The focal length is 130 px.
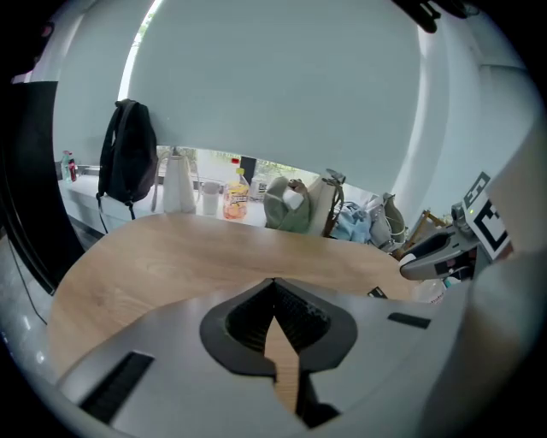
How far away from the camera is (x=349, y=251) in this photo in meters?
0.382

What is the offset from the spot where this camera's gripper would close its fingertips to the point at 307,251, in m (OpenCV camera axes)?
(0.091, 0.040, 0.230)

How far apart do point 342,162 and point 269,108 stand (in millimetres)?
419

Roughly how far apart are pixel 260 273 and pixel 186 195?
34.5cm

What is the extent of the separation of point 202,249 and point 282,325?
9.40 inches

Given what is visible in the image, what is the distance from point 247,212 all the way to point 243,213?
42mm

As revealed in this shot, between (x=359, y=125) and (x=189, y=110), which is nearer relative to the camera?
(x=189, y=110)

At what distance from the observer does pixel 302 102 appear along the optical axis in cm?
42.8

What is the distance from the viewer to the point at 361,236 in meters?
0.464

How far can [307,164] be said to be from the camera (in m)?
0.566

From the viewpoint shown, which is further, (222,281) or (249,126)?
(249,126)

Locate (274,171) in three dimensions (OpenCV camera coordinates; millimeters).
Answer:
(17, -221, 591)

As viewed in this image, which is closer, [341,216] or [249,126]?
[249,126]

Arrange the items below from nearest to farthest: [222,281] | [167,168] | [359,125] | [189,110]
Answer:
[222,281]
[167,168]
[189,110]
[359,125]

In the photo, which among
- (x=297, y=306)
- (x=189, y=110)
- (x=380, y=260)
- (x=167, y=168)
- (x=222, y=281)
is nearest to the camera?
(x=297, y=306)

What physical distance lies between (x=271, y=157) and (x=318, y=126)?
256mm

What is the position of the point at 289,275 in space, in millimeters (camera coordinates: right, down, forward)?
(38, 123, 259)

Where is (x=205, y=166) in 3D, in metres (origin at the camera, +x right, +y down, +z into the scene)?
(-0.326, -0.257, 0.576)

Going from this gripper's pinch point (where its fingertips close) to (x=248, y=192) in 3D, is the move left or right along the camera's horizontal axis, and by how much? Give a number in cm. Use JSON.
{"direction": "left", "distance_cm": 9.4}

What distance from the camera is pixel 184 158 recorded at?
30.7cm

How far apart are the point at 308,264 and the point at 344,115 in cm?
64.7

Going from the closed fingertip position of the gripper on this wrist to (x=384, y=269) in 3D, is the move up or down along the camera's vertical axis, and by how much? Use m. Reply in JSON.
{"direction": "down", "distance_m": 0.115}

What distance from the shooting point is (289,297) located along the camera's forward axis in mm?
81

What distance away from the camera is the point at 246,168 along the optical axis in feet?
1.901

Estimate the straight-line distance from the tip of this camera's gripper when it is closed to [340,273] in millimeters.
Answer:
263

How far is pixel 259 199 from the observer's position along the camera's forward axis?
0.517m

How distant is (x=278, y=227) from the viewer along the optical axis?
1.419 ft
